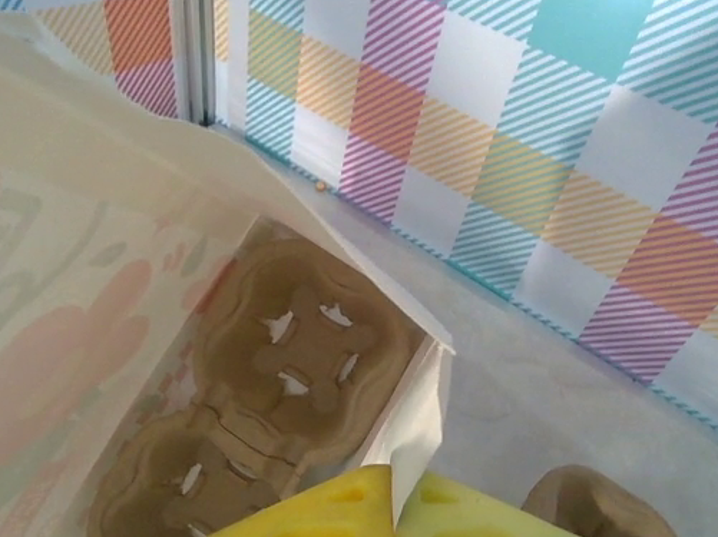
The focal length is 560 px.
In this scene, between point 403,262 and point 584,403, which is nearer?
point 584,403

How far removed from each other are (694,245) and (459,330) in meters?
0.235

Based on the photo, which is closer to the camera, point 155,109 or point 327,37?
point 327,37

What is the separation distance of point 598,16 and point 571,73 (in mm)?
51

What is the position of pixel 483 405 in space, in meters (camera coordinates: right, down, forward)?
(0.117, 0.129, 0.521)

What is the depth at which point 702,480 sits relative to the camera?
0.494m

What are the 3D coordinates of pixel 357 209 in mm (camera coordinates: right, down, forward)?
(-1, -74, 723)

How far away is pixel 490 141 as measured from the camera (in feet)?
1.889

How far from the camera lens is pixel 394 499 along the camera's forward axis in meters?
0.074

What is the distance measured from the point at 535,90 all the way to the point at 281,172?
1.174 feet

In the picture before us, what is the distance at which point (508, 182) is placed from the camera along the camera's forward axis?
586 millimetres

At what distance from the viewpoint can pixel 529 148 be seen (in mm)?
553

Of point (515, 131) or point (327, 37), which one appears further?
point (327, 37)

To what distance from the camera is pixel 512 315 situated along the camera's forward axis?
619 millimetres

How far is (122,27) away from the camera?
68.9 centimetres

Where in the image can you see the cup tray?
(275, 354)

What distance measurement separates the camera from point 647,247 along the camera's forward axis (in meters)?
0.522

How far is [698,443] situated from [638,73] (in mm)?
352
